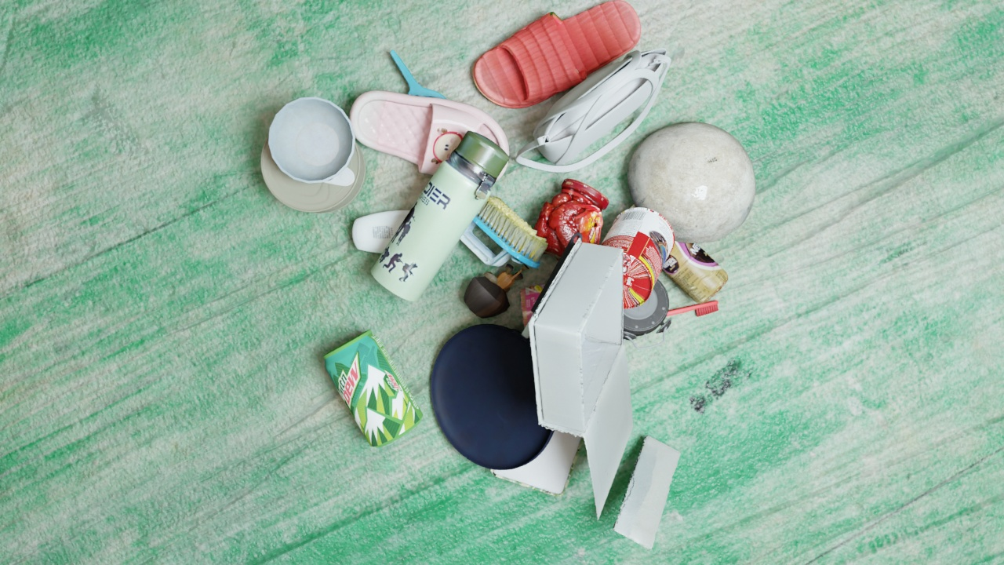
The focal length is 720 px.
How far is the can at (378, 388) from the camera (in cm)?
98.3
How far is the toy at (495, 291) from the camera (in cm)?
99.6
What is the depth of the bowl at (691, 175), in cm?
96.6
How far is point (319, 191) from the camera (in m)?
0.93
